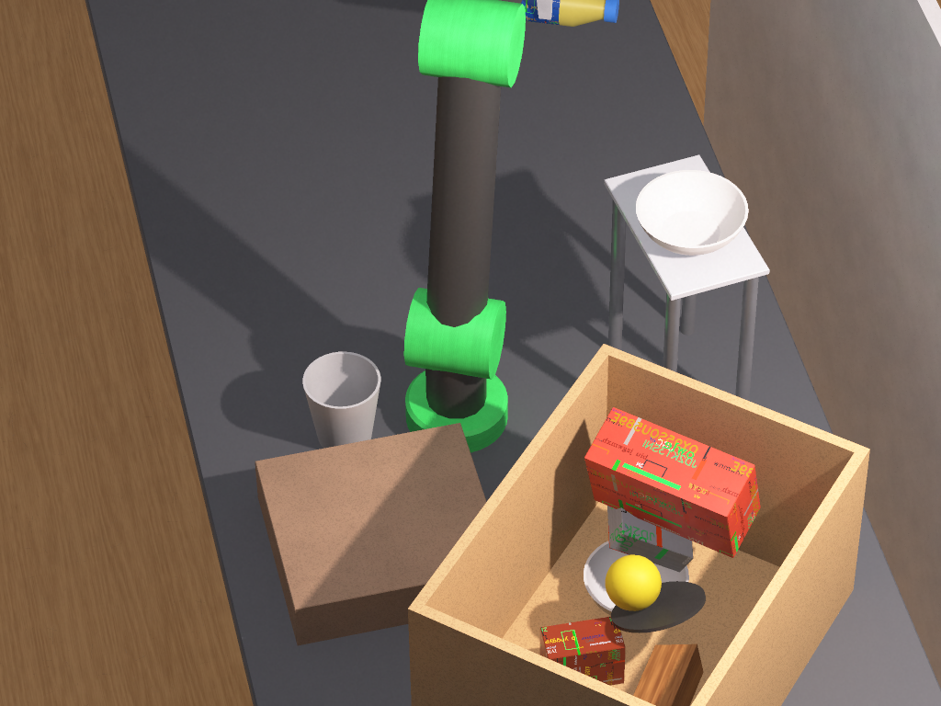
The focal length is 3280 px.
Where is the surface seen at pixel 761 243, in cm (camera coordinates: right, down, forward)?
(39.6, -14.9, 445.8)

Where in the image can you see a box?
(586, 648)

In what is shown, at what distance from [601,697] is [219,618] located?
1.402 m

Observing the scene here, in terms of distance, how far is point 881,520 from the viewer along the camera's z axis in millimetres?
4103

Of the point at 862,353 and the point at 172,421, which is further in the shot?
the point at 172,421

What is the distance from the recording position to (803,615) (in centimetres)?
326.5

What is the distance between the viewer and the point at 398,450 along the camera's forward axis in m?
3.481

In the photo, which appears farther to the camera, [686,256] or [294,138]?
[294,138]

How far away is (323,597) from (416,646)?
0.682ft

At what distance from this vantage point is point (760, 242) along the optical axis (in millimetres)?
4462

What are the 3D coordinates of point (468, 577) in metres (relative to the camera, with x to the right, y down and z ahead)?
(-0.002, 0.221, 3.214)

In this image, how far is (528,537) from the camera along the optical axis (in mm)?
3337

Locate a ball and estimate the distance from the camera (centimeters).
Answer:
(633, 583), 327.5 centimeters

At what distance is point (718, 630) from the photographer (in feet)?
11.098

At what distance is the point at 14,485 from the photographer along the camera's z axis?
454.9 centimetres

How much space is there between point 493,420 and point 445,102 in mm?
396

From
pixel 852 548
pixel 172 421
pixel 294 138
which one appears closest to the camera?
pixel 852 548

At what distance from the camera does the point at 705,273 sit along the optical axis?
11.125ft

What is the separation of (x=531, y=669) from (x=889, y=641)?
471mm
